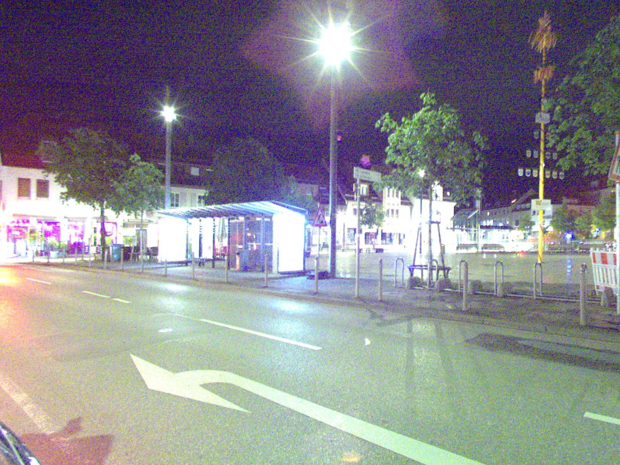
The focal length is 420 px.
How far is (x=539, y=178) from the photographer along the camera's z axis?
22.2 meters

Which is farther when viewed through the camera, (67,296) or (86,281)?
(86,281)

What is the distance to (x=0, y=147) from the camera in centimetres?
3468

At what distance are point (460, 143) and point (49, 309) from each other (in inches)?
400

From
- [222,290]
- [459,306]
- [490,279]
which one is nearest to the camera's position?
[459,306]

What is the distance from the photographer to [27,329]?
7097 mm

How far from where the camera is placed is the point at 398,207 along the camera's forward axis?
57.7 metres

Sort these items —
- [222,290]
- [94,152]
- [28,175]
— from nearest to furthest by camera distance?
1. [222,290]
2. [94,152]
3. [28,175]

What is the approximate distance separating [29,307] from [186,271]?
907cm

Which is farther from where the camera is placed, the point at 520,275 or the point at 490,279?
the point at 520,275

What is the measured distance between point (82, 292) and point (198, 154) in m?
36.1

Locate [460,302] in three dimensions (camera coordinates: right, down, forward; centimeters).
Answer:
(327, 148, 881)

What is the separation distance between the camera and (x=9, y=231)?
118 ft

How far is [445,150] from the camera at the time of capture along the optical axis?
1245cm

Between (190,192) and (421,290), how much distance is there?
1371 inches

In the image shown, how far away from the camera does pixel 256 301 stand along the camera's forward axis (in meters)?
9.92

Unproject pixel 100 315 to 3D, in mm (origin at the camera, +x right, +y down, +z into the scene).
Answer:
(-3929, 1522, 8147)

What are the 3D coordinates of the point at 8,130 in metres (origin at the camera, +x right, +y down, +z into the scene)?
(-24.88, -8.23, 36.47)

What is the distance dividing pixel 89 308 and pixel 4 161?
105 feet

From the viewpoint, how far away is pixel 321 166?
5768 centimetres

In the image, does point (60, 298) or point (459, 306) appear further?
point (60, 298)

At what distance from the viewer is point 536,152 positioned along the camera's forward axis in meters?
22.2

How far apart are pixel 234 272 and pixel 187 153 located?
30464mm
